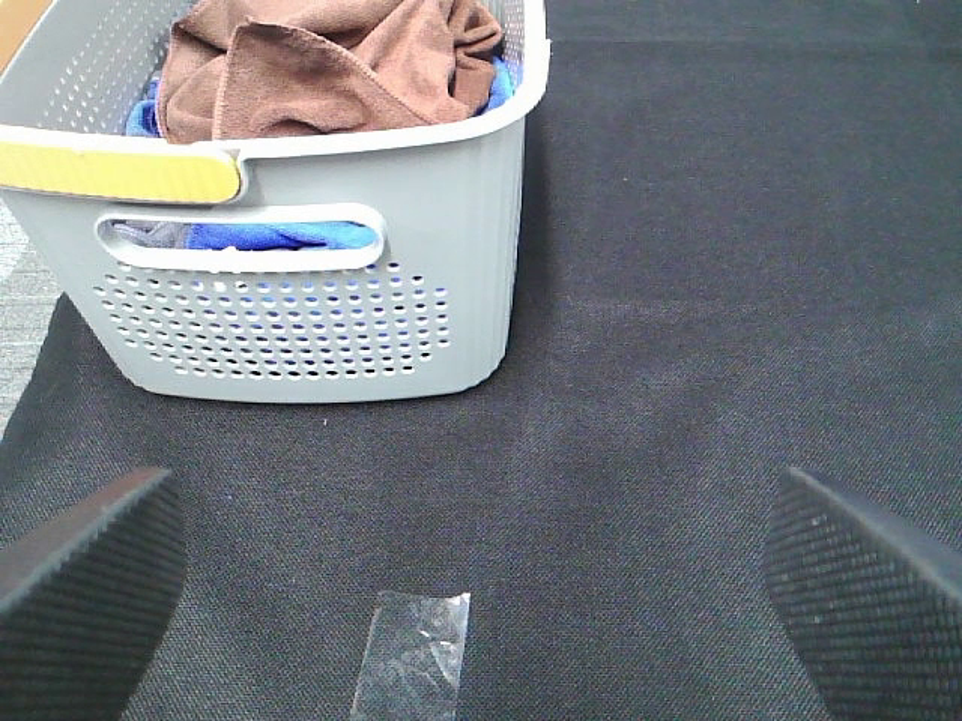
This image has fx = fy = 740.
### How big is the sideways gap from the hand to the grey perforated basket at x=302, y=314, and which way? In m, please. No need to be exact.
Left 0.08 meters

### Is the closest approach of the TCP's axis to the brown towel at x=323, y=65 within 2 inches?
No

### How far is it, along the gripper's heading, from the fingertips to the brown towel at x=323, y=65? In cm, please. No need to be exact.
About 37 centimeters

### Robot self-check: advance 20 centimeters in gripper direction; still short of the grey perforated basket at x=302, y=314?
Yes

